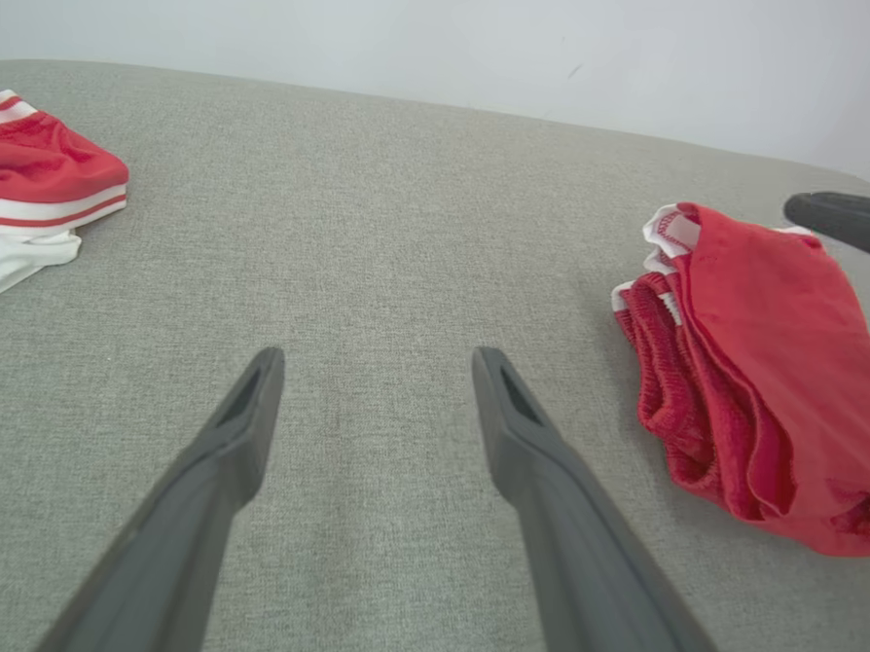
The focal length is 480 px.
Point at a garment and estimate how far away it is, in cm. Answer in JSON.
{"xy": [770, 409], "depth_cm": 18.4}
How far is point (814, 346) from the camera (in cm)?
21.1
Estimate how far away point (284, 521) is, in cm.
18.1
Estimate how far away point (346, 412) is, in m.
0.208
